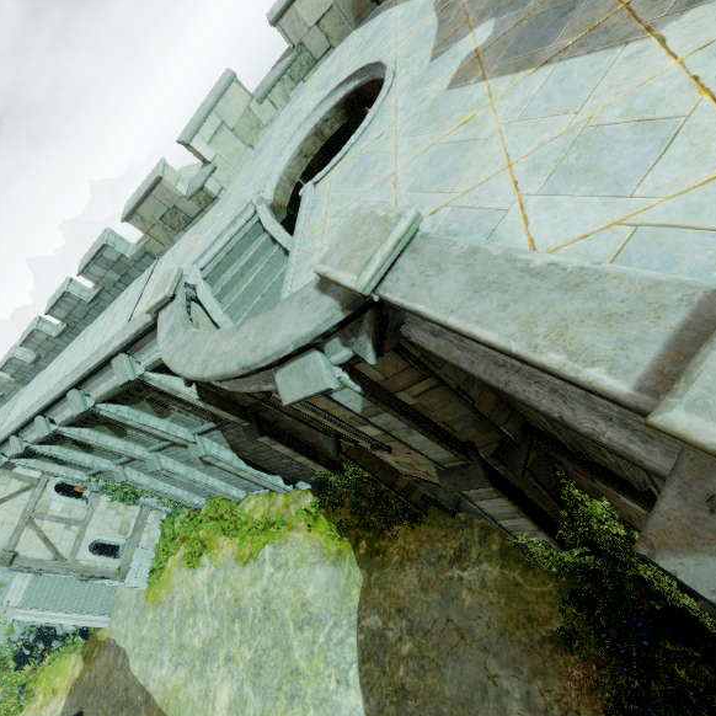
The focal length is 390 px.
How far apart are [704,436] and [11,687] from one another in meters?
42.0

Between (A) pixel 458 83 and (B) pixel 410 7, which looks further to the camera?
(B) pixel 410 7

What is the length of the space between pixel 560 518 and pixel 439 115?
390 inches

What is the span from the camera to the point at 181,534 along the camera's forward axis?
21.7 m

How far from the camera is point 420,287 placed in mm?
3386

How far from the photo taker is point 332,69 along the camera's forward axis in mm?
9489

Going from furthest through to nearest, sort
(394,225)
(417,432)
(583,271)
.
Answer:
1. (417,432)
2. (394,225)
3. (583,271)

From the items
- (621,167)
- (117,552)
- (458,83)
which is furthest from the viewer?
(117,552)

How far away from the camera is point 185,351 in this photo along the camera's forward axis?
21.6 ft

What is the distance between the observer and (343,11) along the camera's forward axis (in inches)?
379

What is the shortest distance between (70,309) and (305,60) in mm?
12376

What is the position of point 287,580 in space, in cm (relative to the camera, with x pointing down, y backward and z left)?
(910, -1572, 290)

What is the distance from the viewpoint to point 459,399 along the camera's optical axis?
19.0ft

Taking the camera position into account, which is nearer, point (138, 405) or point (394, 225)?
point (394, 225)

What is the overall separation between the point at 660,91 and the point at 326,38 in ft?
32.2

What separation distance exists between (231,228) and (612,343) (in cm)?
839

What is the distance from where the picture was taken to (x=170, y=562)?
21.8m

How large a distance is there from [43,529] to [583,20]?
27323mm

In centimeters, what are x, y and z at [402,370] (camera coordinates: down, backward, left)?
(19, -565, -64)

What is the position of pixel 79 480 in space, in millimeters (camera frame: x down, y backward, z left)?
(6838, -21372, 15521)

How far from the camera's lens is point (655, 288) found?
2.13m

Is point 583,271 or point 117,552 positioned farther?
point 117,552

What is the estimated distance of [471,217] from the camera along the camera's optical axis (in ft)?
11.9
